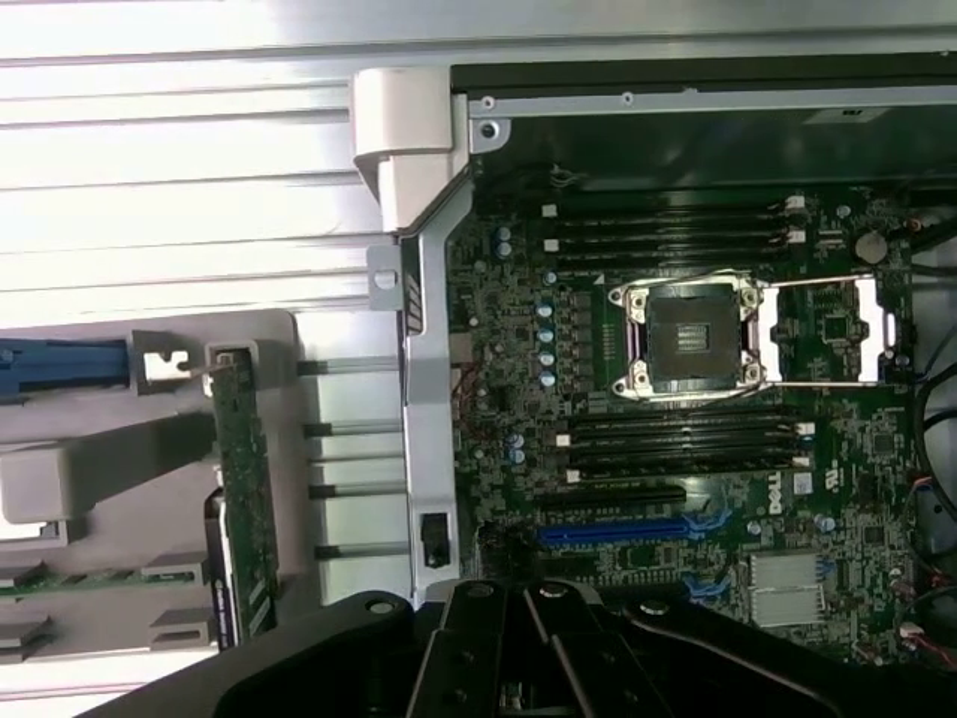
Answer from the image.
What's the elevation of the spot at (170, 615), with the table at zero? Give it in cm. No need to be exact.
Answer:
2
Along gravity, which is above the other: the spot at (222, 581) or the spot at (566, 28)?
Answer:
spot at (222, 581)
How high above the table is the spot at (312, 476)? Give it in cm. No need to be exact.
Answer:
0
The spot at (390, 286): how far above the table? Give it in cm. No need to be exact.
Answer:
15
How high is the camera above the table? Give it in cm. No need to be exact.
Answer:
37
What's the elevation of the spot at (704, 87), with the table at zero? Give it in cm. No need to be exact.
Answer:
16
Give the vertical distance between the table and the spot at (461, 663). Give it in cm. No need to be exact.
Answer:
29
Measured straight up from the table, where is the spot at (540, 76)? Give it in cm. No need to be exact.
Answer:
16
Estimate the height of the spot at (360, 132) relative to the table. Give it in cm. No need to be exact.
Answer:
16
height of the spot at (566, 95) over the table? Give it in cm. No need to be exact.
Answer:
16
